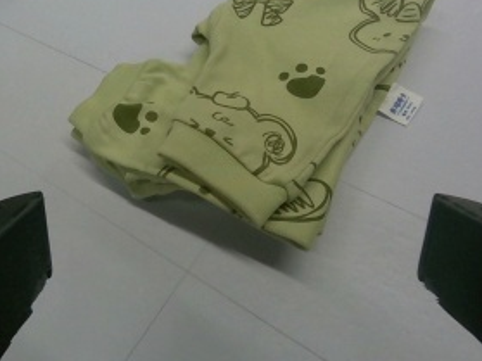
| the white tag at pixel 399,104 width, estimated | 2.0 centimeters |
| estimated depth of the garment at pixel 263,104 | 21.8 centimeters |
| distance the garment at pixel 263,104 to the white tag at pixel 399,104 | 9.5 centimeters |
